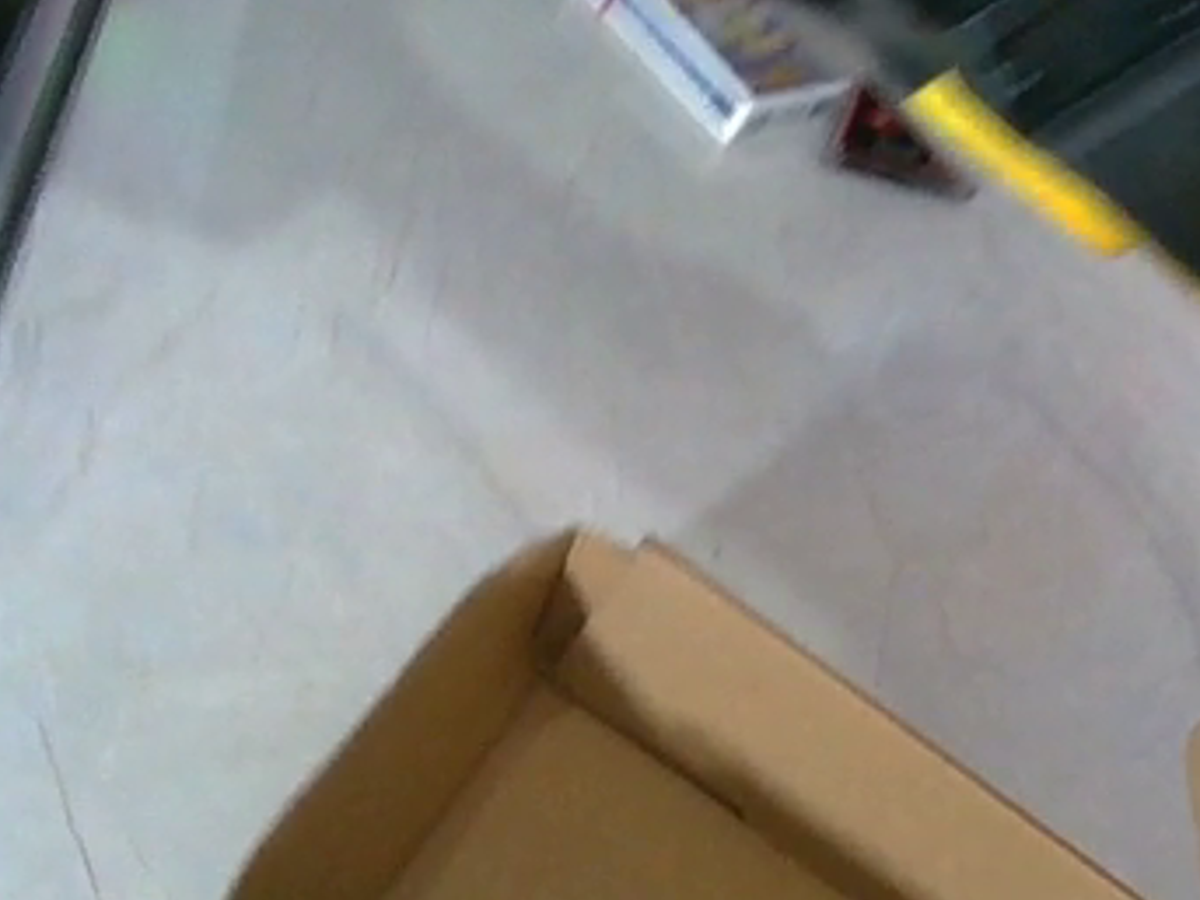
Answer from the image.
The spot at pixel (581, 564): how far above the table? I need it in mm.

38mm

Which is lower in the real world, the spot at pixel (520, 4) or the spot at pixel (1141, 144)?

The spot at pixel (520, 4)

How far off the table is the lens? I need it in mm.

252mm

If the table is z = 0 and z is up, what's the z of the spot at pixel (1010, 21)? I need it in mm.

176mm

